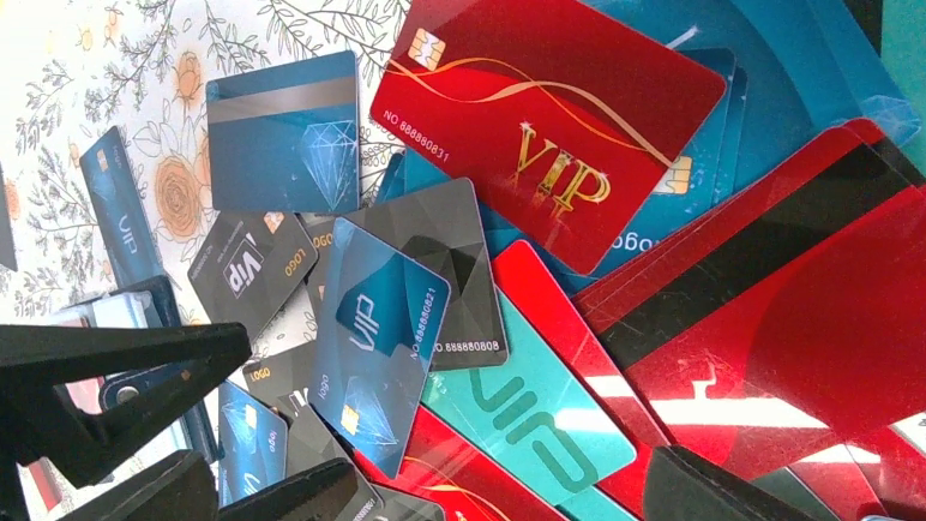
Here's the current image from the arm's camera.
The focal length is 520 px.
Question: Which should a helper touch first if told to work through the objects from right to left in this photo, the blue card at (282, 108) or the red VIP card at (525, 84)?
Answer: the red VIP card

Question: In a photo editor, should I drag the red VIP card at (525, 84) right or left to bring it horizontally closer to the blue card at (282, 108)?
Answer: left

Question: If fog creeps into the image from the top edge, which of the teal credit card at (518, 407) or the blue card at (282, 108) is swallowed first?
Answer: the blue card

